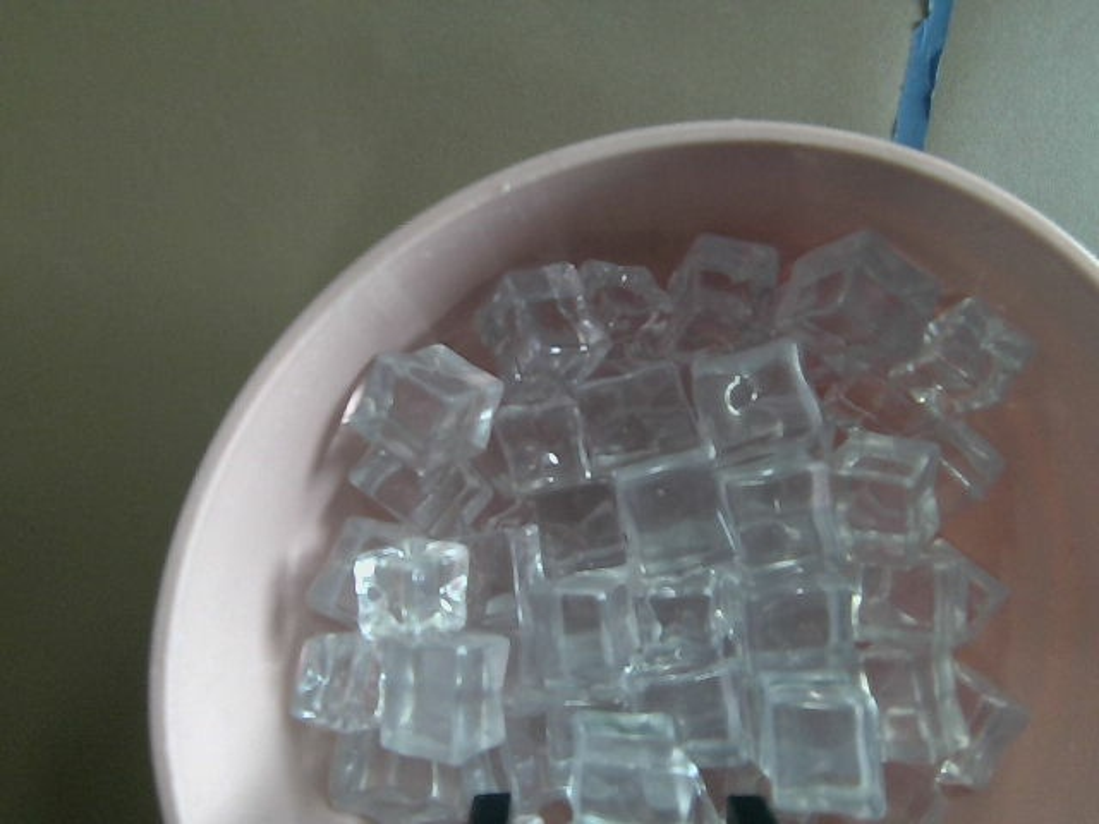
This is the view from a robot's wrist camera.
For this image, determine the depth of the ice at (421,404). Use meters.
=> It's about 0.170 meters away.
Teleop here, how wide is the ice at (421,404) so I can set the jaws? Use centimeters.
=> Best guess: 3.0 centimeters.
